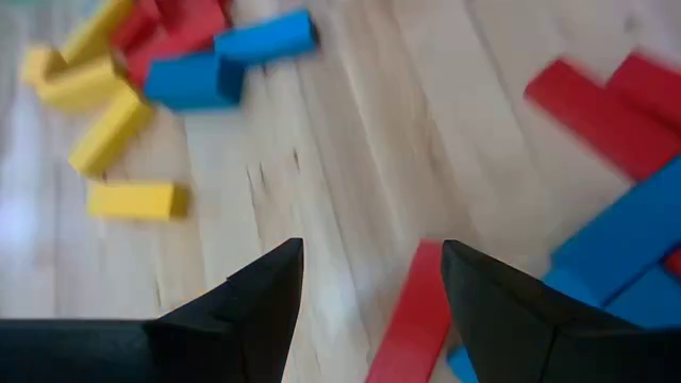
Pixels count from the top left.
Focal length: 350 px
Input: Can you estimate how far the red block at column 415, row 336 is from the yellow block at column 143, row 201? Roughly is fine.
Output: ~0.20 m
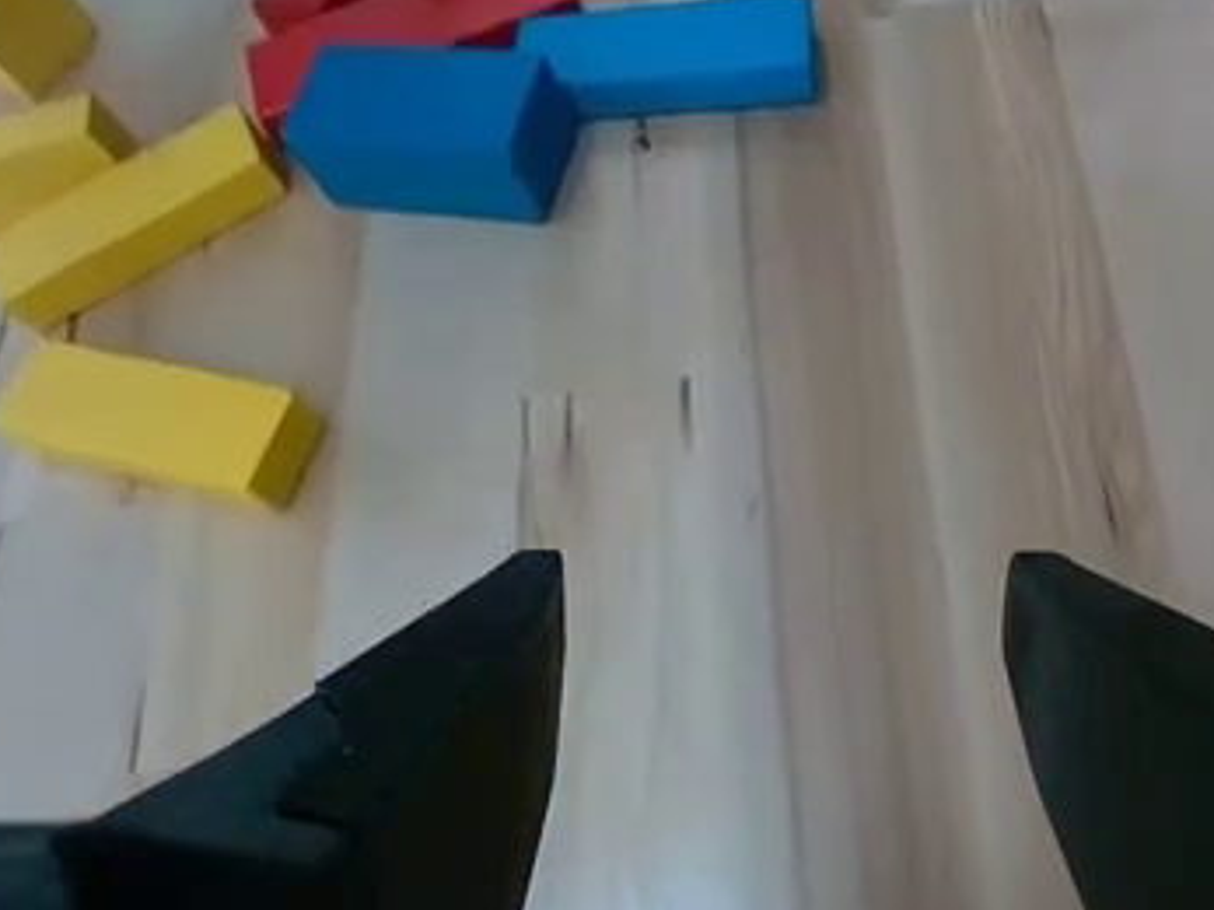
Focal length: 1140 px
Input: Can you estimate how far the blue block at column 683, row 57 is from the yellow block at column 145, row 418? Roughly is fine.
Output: ~0.15 m
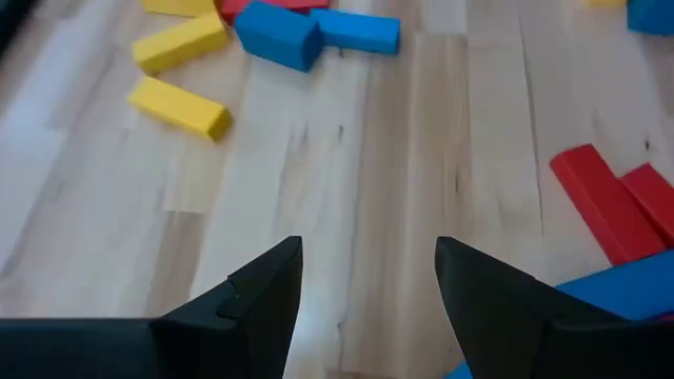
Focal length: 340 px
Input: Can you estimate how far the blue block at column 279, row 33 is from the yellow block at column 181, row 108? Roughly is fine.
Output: ~0.09 m
